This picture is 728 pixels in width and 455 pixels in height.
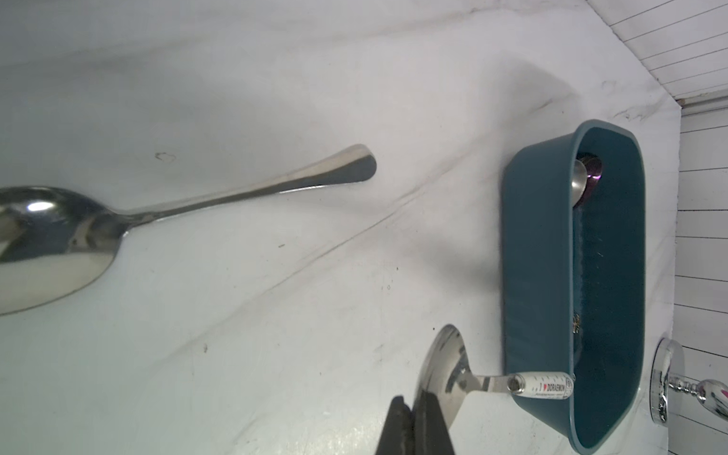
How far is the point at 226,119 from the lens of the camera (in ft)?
0.504

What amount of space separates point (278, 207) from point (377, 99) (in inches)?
3.36

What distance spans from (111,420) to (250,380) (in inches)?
1.93

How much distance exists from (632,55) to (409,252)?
498 mm

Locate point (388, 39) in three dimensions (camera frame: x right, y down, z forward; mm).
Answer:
(16, -108, 196)

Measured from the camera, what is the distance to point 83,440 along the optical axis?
0.134 metres

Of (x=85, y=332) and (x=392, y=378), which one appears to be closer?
(x=85, y=332)

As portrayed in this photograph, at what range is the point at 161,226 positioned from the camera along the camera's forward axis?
0.468 ft

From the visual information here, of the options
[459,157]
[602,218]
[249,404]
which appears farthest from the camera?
[602,218]

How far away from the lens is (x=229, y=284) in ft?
0.515

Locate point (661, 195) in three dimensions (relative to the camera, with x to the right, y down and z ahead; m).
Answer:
(0.543, -0.055, 0.514)

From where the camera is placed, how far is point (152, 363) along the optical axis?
0.144 m

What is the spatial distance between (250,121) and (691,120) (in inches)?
33.61

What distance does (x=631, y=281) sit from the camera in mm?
290

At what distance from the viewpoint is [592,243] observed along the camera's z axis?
12.44 inches

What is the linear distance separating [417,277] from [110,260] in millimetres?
155

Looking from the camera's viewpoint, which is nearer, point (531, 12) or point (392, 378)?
point (392, 378)

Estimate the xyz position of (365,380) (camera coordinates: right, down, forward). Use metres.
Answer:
(0.003, 0.087, 0.197)

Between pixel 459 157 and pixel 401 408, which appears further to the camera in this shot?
pixel 459 157

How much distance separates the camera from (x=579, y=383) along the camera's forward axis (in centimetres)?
30.1

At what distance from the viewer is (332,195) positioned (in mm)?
181

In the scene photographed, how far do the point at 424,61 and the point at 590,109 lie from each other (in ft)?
0.884

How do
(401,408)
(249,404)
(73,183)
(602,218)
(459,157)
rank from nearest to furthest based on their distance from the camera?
(401,408) → (73,183) → (249,404) → (459,157) → (602,218)
